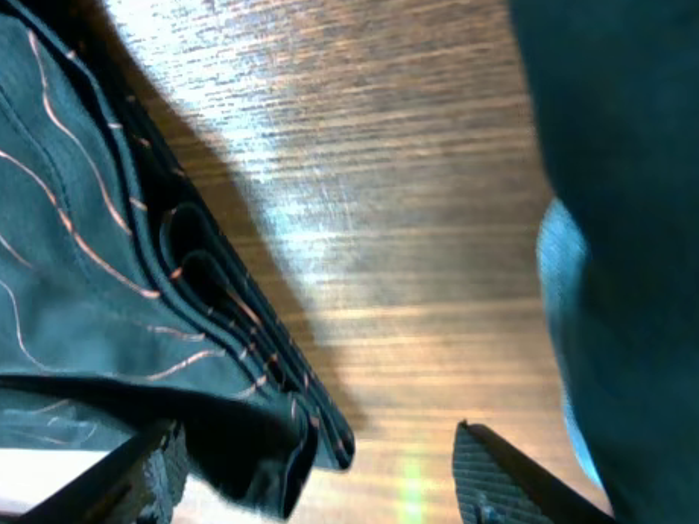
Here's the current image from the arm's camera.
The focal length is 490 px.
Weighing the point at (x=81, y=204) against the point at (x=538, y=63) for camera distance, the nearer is the point at (x=538, y=63).
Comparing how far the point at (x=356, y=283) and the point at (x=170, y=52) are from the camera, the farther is the point at (x=356, y=283).
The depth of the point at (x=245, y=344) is 12.6 cm.
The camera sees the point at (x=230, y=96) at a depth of 8.3 cm.
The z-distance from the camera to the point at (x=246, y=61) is 7.8 cm.
